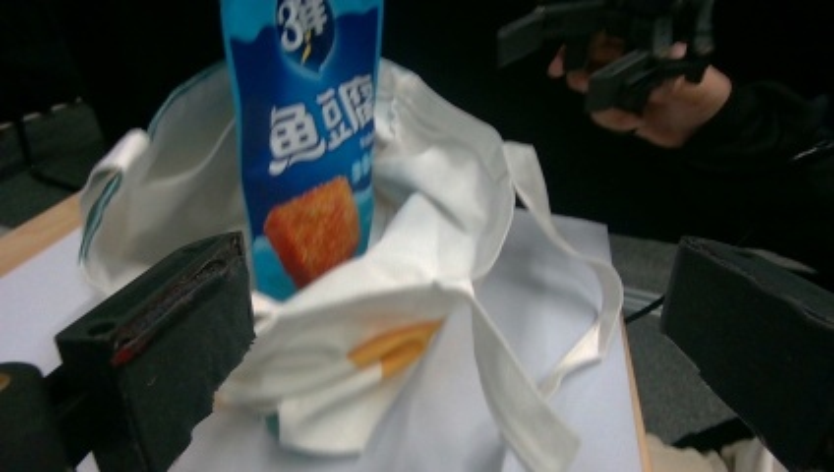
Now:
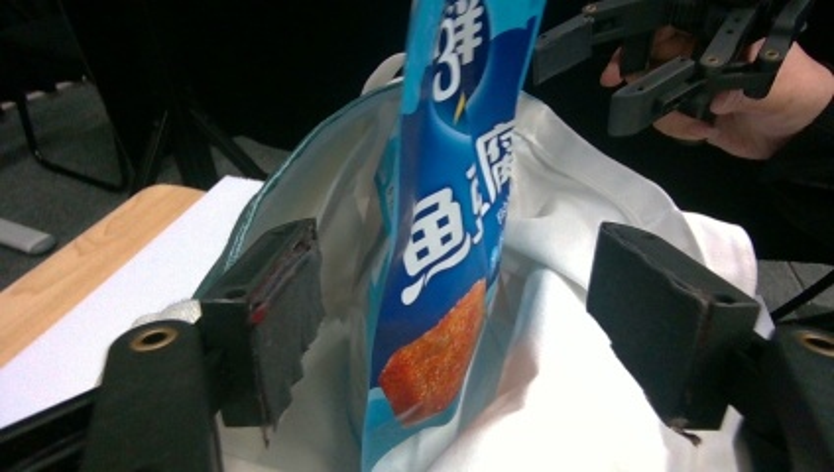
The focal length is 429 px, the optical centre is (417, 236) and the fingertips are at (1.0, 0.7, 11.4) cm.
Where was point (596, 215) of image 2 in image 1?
[461, 159]
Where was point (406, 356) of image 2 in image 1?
[282, 216]
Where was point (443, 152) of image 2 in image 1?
[295, 82]
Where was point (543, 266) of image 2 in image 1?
[414, 191]
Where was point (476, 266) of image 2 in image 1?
[337, 166]
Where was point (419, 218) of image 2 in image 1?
[280, 121]
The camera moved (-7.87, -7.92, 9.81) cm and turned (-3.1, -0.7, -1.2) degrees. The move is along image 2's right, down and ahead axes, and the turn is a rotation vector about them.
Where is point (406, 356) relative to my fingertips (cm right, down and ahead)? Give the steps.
Same point in image 1: (282, 216)
Lens distortion: small
Without the rotation = (282, 216) rotated by (3.1, 0.7, 1.2) degrees = (288, 190)
Shift in y = 190 − 356 = -166 px
Pixels from centre = 190 − 236 = -46 px
Depth = (focal length × move down − pixels from centre × move ahead) ÷ shift = (429 × (-7.92) − (-46) × 9.81) ÷ (-166) = (-3397.68 − (-451.26)) ÷ (-166) = -2946.42 ÷ (-166) = 17.7 cm
Right of the camera = (x − centre x) × depth ÷ focal length = (406 − 417) × 17.7 ÷ 429 = -0.5 cm
Down from the camera = (y − centre y) × depth ÷ focal length = (356 − 236) × 17.7 ÷ 429 = 5.0 cm
From the fingertips = (right, down, depth) − fingertips = (-0.5, 5.0, 17.7) − (1.0, 0.7, 11.4) = (-1.5, 4.3, 6.3) cm
Between the fingers? no
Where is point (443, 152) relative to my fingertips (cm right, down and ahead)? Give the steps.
Same point in image 1: (295, 82)
Lens distortion: small
Without the rotation = (295, 82) rotated by (3.1, 0.7, 1.2) degrees = (302, 53)
Shift in x = 302 − 443 = -141 px
Pixels from centre = 302 − 417 = -115 px
Depth = (focal length × move right − pixels from centre × move ahead) ÷ shift = (429 × (-7.87) − (-115) × 9.81) ÷ (-141) = (-3376.23 − (-1128.15)) ÷ (-141) = -2248.08 ÷ (-141) = 15.9 cm
Right of the camera = (x − centre x) × depth ÷ focal length = (443 − 417) × 15.9 ÷ 429 = 1.0 cm
Down from the camera = (y − centre y) × depth ÷ focal length = (152 − 236) × 15.9 ÷ 429 = -3.1 cm
From the fingertips = (right, down, depth) − fingertips = (1.0, -3.1, 15.9) − (1.0, 0.7, 11.4) = (0.0, -3.8, 4.5) cm
Between the fingers? no
